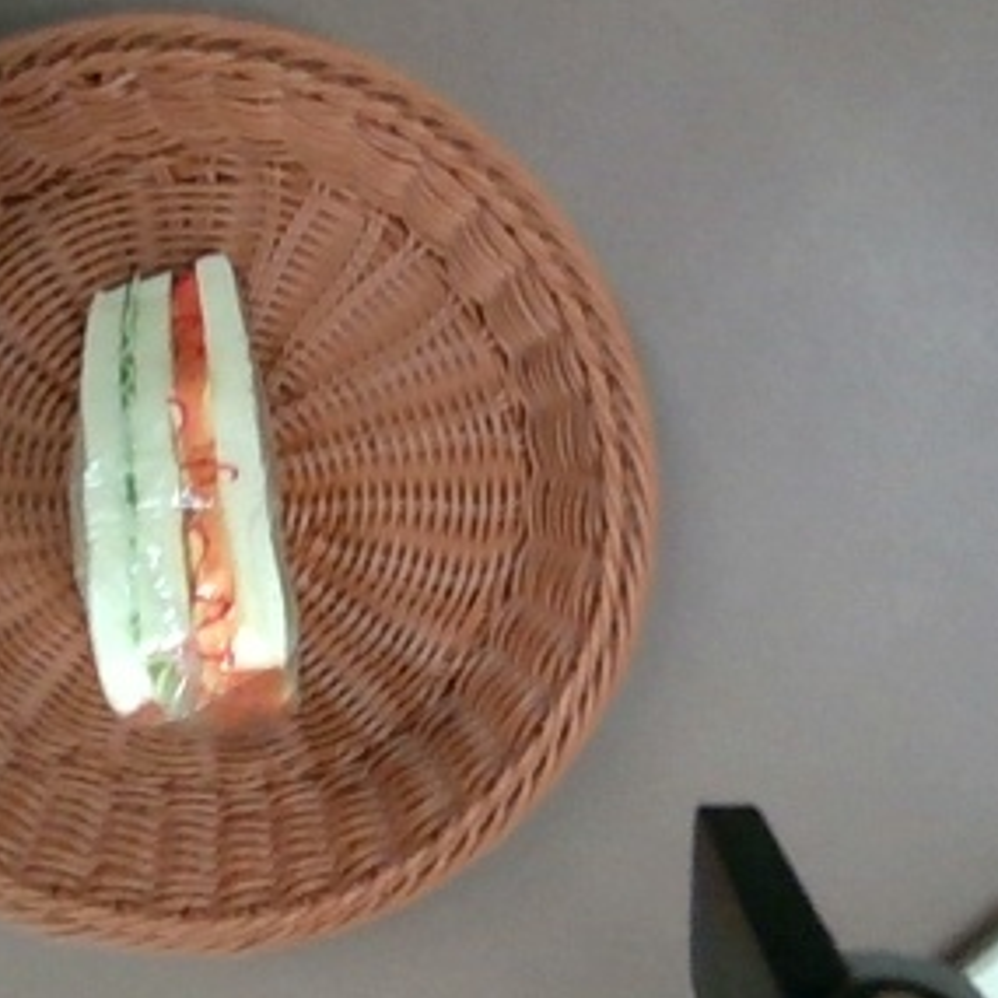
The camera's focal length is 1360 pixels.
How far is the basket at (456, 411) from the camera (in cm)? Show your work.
Actual size ≈ 28.7 cm
Opposite edges: (176, 19), (176, 947)
Size in pixels = 947 − 19 = 928 px
Depth = focal length × actual size ÷ size in pixels = 1360 × 28.7 ÷ 928 = 42.1 cm
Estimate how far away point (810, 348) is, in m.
0.456
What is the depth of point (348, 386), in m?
0.448
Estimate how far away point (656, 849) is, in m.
0.481
